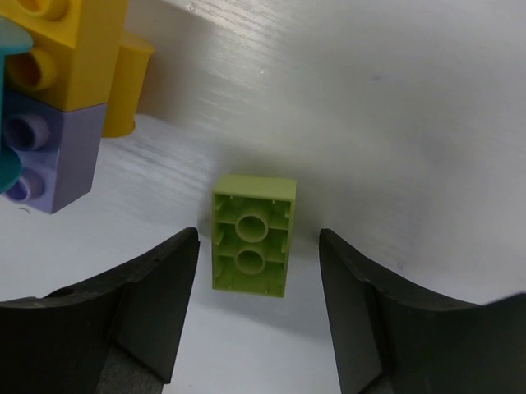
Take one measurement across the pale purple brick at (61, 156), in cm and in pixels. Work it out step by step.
Real size ≈ 2.2 cm
Opposite edges: (13, 149), (95, 161)
Apparent size = √((95 − 13)² + (161 − 149)²) = 83 px
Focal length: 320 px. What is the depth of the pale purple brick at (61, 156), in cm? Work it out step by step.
Distance from the camera = focal length × real size / apparent size = 320 × 2.2 / 83 = 8.5 cm
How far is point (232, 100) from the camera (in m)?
0.129
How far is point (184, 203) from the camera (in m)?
0.150
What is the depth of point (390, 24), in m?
0.113
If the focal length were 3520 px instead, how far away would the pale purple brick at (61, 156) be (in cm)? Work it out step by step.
Distance from the camera = focal length × real size / apparent size = 3520 × 2.2 / 83 = 93.3 cm
